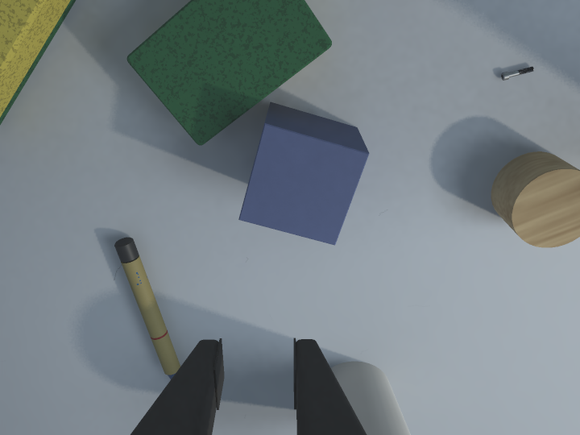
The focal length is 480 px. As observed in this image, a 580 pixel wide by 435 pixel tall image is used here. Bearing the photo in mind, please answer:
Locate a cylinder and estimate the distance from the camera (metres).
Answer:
(539,199), 0.279 metres

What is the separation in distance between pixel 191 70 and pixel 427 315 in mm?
239

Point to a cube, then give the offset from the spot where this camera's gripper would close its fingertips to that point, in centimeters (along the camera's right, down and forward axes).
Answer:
(304, 174), offset (1.8, -7.0, 9.1)

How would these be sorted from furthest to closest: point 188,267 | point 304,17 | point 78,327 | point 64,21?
point 78,327 → point 188,267 → point 64,21 → point 304,17

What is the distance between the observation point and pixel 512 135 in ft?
0.977

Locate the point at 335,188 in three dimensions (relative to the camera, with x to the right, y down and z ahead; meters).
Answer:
(0.024, -0.016, 0.254)

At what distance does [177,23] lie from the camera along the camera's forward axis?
0.796 ft

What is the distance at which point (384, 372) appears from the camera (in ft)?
1.243

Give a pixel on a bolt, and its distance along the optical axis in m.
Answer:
(517, 72), 0.278 m

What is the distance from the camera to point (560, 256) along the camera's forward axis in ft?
1.092

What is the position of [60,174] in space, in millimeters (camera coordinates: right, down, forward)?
(-151, -28, 313)

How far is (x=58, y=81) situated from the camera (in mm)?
288

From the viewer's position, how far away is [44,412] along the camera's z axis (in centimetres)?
40.2

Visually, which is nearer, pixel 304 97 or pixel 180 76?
pixel 180 76

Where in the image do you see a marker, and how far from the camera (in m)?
(147, 304), 0.340 m

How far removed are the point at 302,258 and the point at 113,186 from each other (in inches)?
5.41

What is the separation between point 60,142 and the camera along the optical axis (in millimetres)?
304

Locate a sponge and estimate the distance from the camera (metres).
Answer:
(226, 58), 0.249 metres

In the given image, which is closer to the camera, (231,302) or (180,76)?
(180,76)

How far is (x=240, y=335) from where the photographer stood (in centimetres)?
36.6

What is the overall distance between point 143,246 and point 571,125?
29.0cm

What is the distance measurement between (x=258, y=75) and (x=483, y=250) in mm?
198
